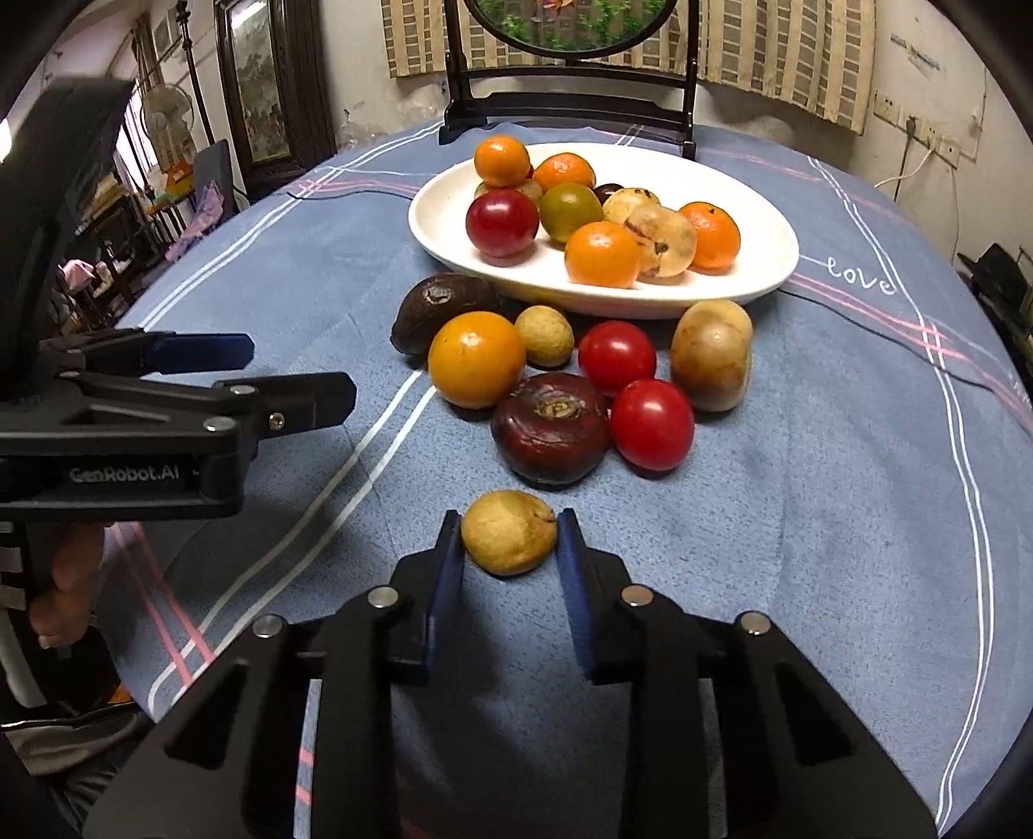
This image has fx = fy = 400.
How wide is the maroon fruit at (550, 429) from the gripper's point of view? Reply in plain English.
Best guess: 1.6 inches.

Looking at this photo, is the white oval dish or the orange fruit at (600, 254) farther from where the picture was taken? Reply in plain English.
The more distant is the white oval dish.

If you measured straight from the small tan fruit at (507, 531) to the maroon fruit at (550, 429) with a ruler, what would you get? Reply in plain English.
approx 1.5 inches

Looking at the picture, what's the actual width of the small tan fruit at (507, 531)? Reply in plain English.
I'd put it at 1.0 inches.

Please estimate how far the orange fruit at (600, 254) lies from the white oval dish at (676, 184). Reply in plain English.
Just about 7.4 inches.

